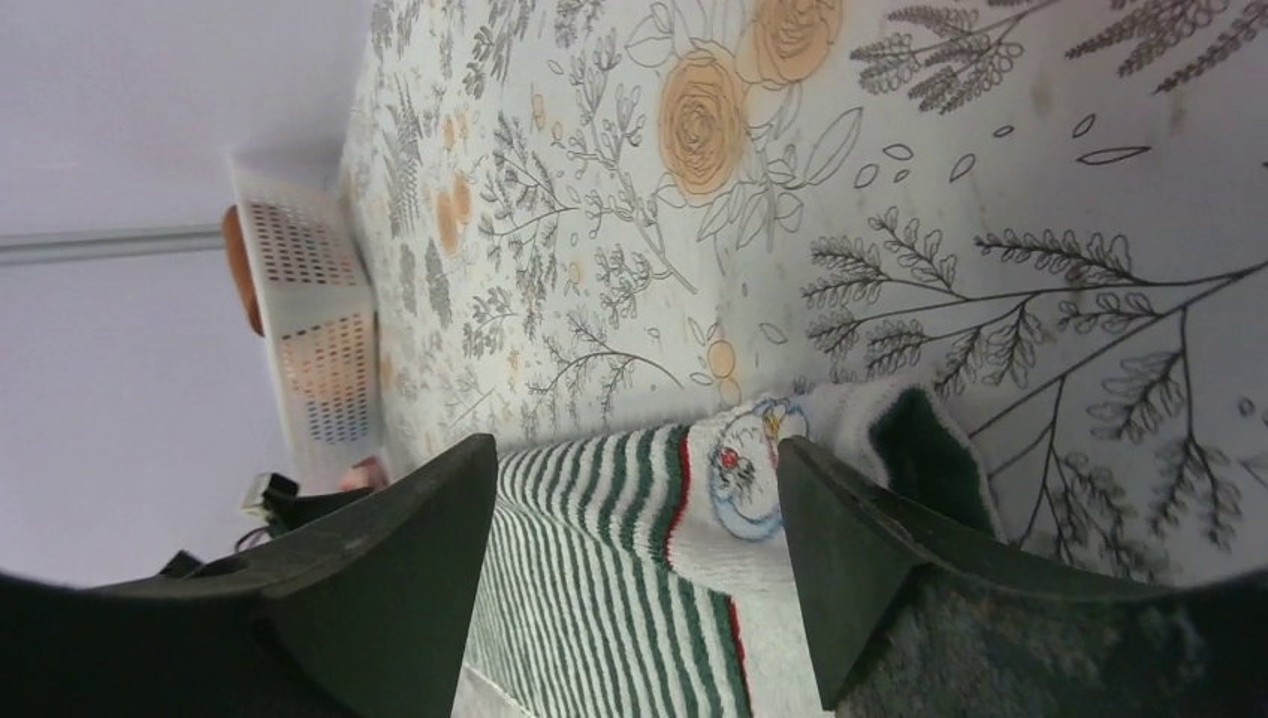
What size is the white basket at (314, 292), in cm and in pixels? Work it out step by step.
Actual size ≈ 34.6 cm
Edge pixels: (291, 182), (349, 466)
Size in pixels = √((349 - 291)² + (466 - 182)²) = 290 px
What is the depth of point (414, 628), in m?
0.096
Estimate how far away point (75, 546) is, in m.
0.788
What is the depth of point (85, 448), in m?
0.803
